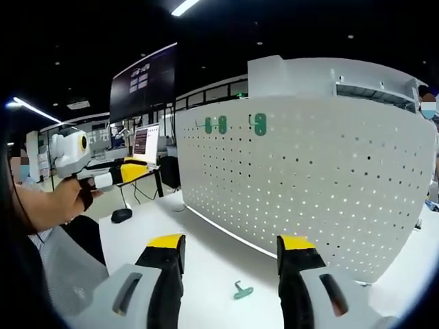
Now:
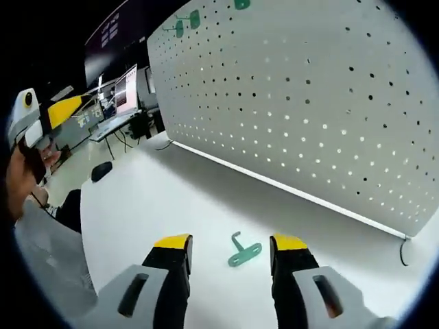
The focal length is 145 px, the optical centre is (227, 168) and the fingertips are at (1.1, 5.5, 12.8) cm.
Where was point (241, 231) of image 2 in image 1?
[241, 280]
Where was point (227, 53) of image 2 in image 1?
[243, 159]
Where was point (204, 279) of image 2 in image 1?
[213, 308]
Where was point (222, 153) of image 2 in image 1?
[230, 224]
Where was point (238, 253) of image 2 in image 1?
[238, 292]
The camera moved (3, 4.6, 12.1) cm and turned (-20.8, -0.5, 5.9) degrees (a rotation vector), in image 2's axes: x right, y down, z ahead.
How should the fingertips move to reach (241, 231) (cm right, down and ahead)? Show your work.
Same point in image 1: (241, 280)
Lens distortion: too large to triangulate
Depth by eye ≈ 18.8 cm
Right of the camera ≈ 1.8 cm
Down from the camera ≈ 8.8 cm
Offset = (right, down, depth) - fingertips = (1.8, 8.8, 18.8) - (1.1, 5.5, 12.8) = (0.7, 3.3, 6.0) cm
Between the fingers? no
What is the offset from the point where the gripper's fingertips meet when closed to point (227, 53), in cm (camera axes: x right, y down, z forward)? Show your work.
Same point in image 1: (243, 159)
Lens distortion: too large to triangulate
Depth by eye ≈ 16.7 cm
Right of the camera ≈ -0.1 cm
Down from the camera ≈ -17.2 cm
Offset = (right, down, depth) - fingertips = (-0.1, -17.2, 16.7) - (1.1, 5.5, 12.8) = (-1.2, -22.7, 3.9) cm
Between the fingers? no
